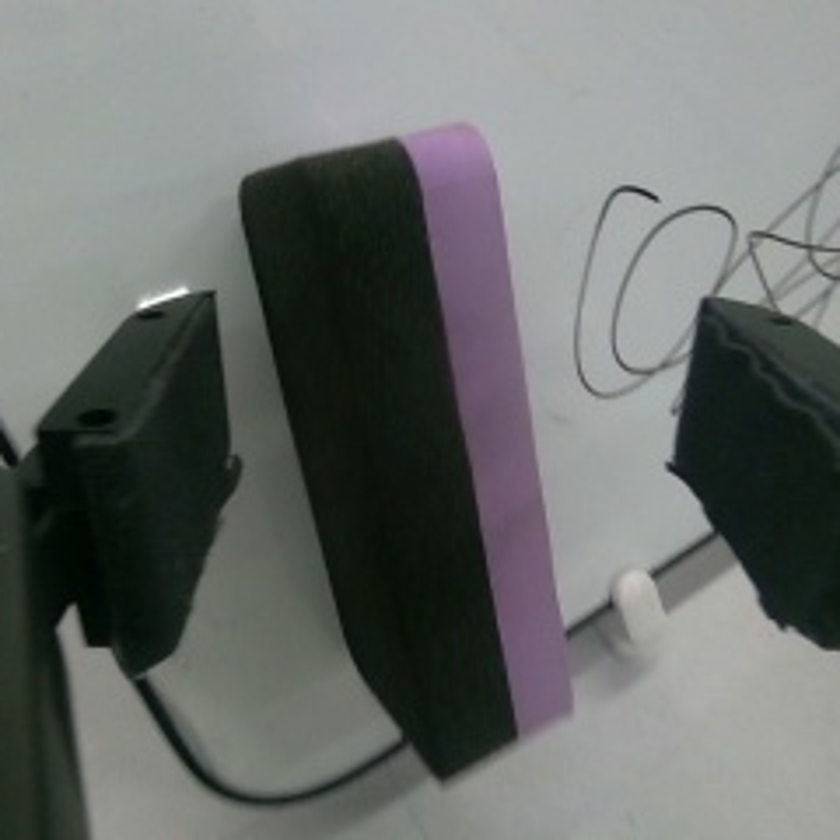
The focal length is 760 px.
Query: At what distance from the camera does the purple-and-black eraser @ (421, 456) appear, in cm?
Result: Estimated at 12.6 cm.
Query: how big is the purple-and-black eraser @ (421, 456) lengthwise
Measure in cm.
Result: Best guess, 10.9 cm.
